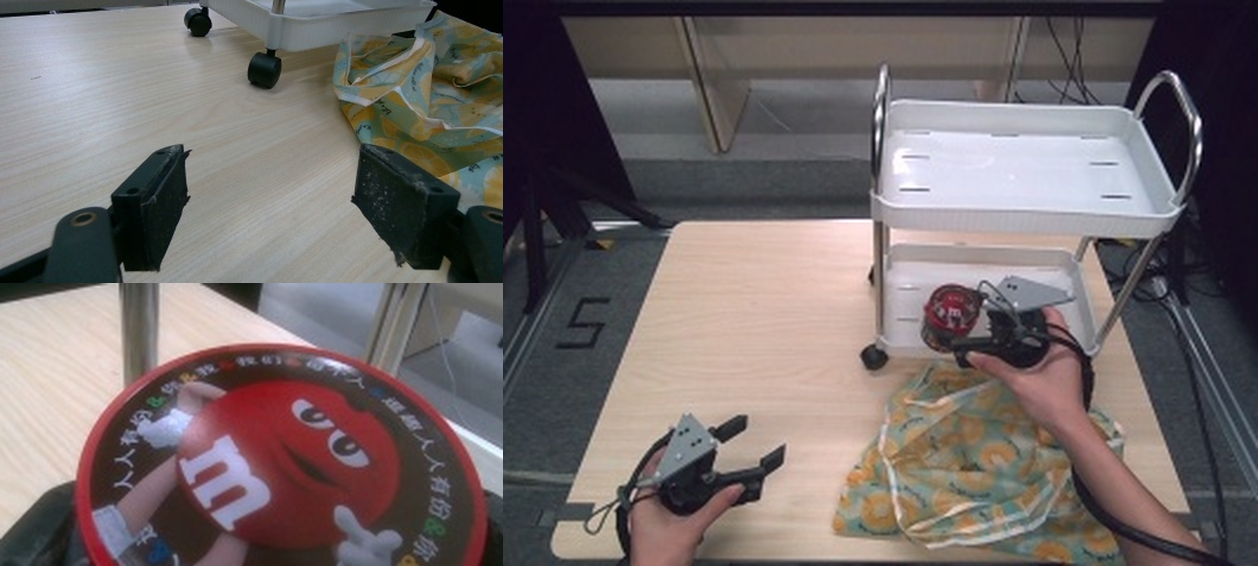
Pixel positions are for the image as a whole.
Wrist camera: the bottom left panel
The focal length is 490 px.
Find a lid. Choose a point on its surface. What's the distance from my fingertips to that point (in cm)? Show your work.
Where the fingertips would meet: pixel (255, 502), depth ≈ 11.2 cm
Lid: pixel (281, 501), depth ≈ 7.5 cm
Forward = object depth - fingertip depth = 7.5 - 11.2 = -3.7 cm
Right of the fingertips ≈ 0.1 cm
Down from the fingertips ≈ -0.2 cm
Straight-line distance = sqrt(forward^2 + right^2 + down^2) = sqrt((-3.7)^2 + 0.1^2 + (-0.2)^2) = 3.7 cm
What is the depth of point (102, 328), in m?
0.495
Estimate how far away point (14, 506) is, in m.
0.309
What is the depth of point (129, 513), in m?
0.074
